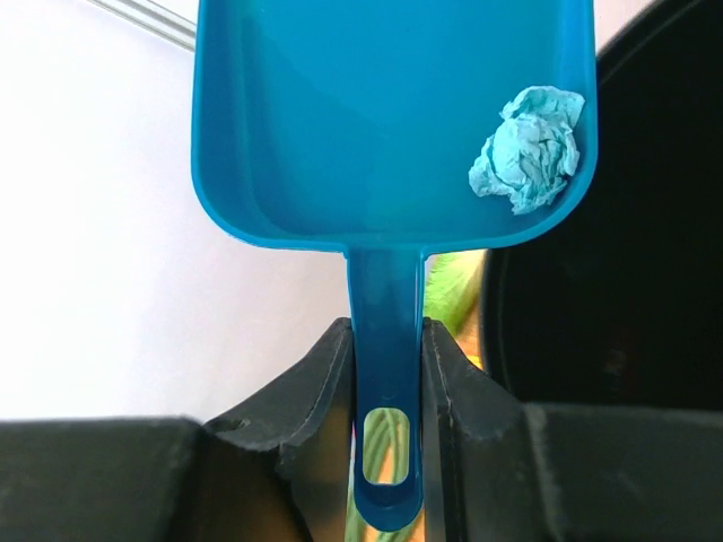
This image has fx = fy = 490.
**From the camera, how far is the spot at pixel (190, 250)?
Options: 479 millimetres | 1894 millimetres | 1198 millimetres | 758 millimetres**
758 millimetres

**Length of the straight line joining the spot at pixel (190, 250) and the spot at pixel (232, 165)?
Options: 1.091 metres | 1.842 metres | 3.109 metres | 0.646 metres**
0.646 metres

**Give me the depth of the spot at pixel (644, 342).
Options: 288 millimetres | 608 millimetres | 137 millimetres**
288 millimetres

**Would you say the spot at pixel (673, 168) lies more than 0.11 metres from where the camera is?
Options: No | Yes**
Yes

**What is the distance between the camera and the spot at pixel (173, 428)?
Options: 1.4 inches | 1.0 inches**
1.4 inches

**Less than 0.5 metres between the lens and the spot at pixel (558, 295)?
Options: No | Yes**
Yes

